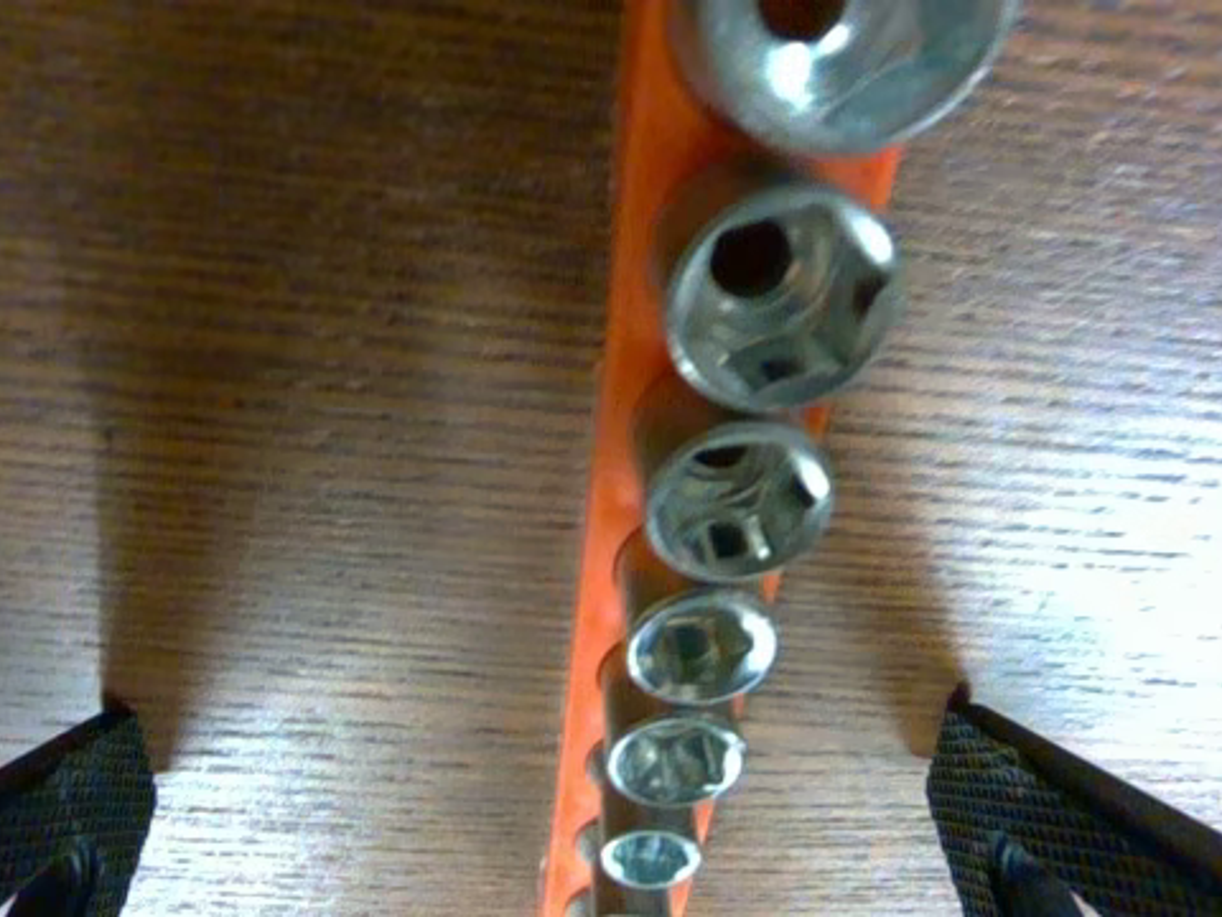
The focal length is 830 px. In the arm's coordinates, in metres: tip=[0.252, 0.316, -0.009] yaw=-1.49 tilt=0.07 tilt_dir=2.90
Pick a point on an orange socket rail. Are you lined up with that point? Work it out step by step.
Orange socket rail: at (678, 138)
Where the gripper would land: (539, 752)
Error right in the picture ≈ 0.009 m
Error up in the picture ≈ 0.069 m
Picture right, in the arm's axes = (cos(yaw), sin(yaw)) = (cos(-1.49), sin(-1.49)) = (0.081, -0.997)
Picture up, in the arm's axes = (-sin(yaw), cos(yaw)) = (0.997, 0.081)
Move = error right * picture right + error up * picture up = 0.009 * (0.081, -0.997) + 0.069 * (0.997, 0.081) = (0.070, -0.003) m
New position = tip + move = (0.252, 0.316) + (0.070, -0.003) = (0.322, 0.313) m
Length of the move = sqrt(0.070^2 + (-0.003)^2) = 0.070 m
Lined up (within 0.02 m)? 0.070 >= 0.02, so no
